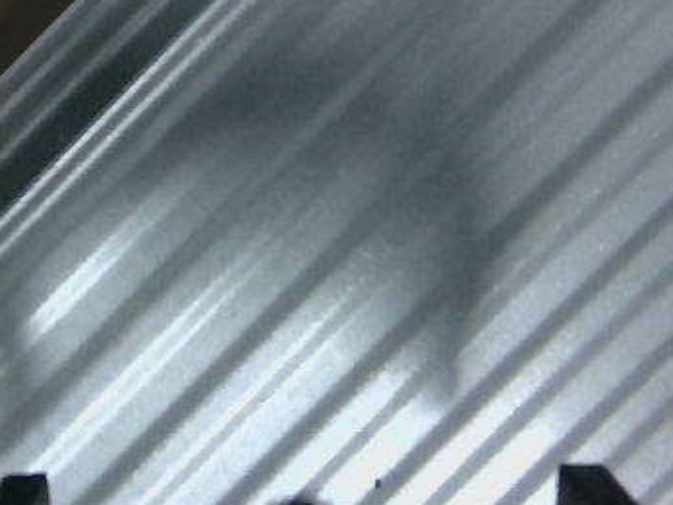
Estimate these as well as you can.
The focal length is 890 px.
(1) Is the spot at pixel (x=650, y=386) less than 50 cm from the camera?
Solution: Yes
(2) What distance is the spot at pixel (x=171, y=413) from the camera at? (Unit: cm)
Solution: 16.8 cm
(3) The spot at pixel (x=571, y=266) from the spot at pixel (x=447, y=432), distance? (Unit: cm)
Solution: 3.9 cm
